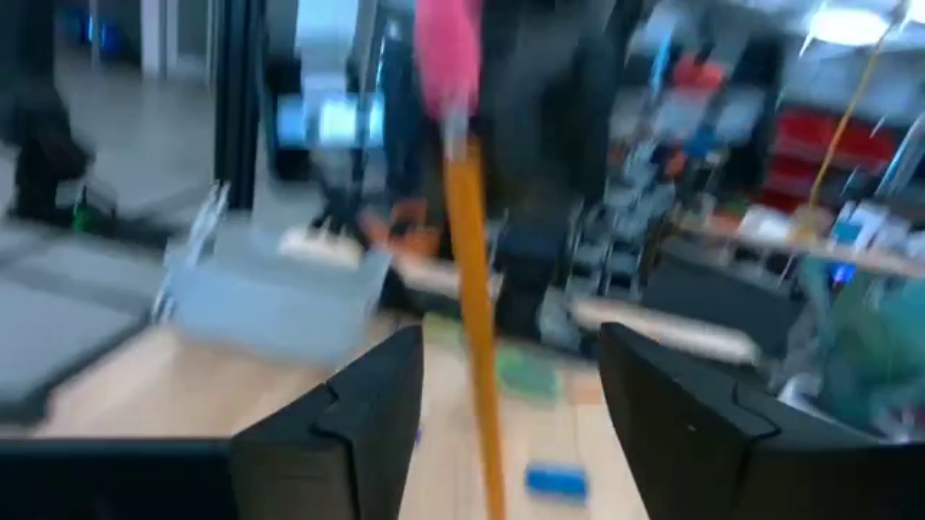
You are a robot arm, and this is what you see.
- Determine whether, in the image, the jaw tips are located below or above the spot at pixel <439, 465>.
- Above.
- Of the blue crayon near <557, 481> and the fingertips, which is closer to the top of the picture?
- The fingertips.
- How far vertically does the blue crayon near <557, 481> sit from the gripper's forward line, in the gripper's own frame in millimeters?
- Down: 242mm.
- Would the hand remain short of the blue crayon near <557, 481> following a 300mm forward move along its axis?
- No.
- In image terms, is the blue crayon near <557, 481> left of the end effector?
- No.
